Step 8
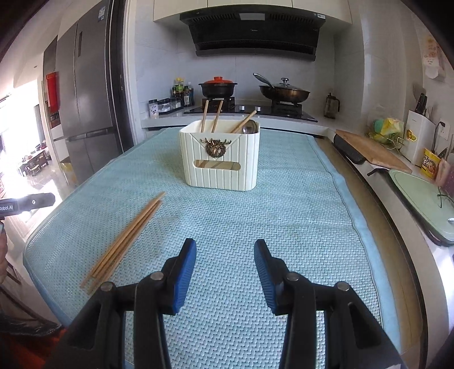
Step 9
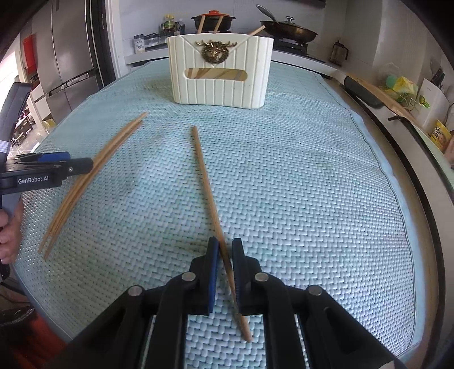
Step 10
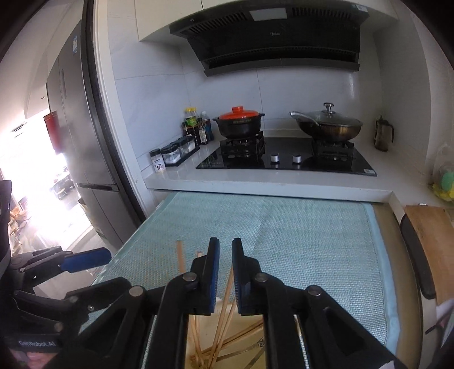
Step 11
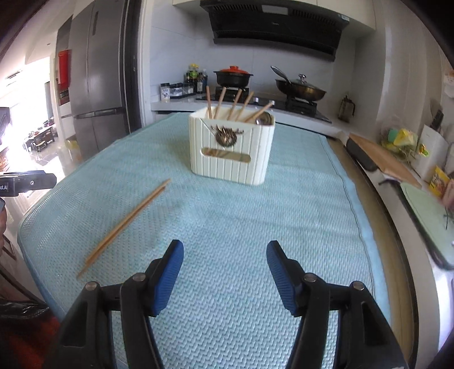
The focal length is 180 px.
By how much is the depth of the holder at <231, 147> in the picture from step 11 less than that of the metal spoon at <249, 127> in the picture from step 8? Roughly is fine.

82 millimetres

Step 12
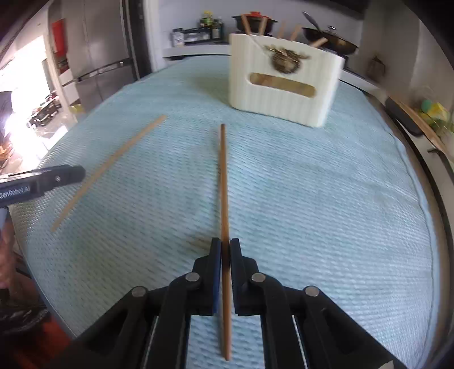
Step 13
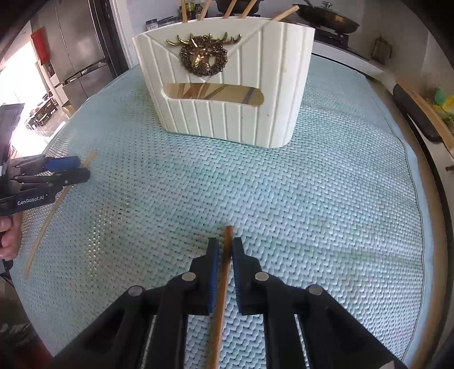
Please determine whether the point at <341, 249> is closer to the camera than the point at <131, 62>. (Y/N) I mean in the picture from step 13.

Y

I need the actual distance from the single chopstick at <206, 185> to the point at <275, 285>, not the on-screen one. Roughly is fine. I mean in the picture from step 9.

around 113 millimetres

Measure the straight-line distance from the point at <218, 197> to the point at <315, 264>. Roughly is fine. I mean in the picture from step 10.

around 406 millimetres

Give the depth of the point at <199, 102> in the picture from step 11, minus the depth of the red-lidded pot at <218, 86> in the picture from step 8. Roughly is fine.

-120 millimetres

